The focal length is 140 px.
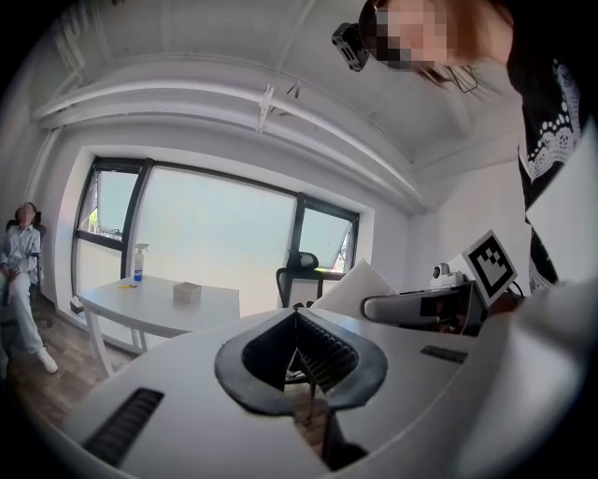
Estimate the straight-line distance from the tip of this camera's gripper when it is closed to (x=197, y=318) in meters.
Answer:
0.678

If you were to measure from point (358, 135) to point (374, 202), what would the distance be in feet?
3.080

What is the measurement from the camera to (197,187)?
115.3cm

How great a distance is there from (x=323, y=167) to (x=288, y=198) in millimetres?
500

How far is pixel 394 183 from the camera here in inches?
54.11

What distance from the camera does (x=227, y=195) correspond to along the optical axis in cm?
127.0

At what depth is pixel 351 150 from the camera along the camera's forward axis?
1055 mm

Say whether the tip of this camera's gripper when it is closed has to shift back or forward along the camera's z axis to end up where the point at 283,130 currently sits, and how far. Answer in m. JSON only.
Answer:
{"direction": "forward", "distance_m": 0.763}

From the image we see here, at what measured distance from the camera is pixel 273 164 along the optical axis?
1097 millimetres

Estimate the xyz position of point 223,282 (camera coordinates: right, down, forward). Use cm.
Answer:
(-71.7, 41.5, 123.7)

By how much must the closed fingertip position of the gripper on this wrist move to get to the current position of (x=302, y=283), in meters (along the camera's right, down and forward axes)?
(0.037, 0.409, 1.333)

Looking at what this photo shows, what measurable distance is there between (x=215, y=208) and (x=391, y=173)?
1.806m

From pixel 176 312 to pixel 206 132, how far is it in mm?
1295

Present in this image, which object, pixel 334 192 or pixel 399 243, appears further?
pixel 399 243

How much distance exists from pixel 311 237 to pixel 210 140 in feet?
4.537

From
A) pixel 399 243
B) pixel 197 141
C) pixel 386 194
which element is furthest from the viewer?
pixel 399 243

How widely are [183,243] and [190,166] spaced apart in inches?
28.64

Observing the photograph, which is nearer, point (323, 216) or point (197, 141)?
point (197, 141)

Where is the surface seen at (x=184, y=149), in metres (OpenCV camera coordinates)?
(-0.891, -0.708, 0.813)

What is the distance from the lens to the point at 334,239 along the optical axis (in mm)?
1784

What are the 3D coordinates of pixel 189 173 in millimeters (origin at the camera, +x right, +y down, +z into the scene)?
(-1063, -643, 1100)

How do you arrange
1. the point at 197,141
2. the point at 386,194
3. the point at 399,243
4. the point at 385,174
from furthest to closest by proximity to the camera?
the point at 399,243, the point at 386,194, the point at 385,174, the point at 197,141

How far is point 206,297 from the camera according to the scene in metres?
0.733

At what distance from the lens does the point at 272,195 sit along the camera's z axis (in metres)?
1.449

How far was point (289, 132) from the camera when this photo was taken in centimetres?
88.6

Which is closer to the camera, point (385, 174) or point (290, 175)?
point (290, 175)

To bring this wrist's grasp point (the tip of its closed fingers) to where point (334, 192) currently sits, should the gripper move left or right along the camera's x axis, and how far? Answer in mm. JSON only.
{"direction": "right", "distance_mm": 362}
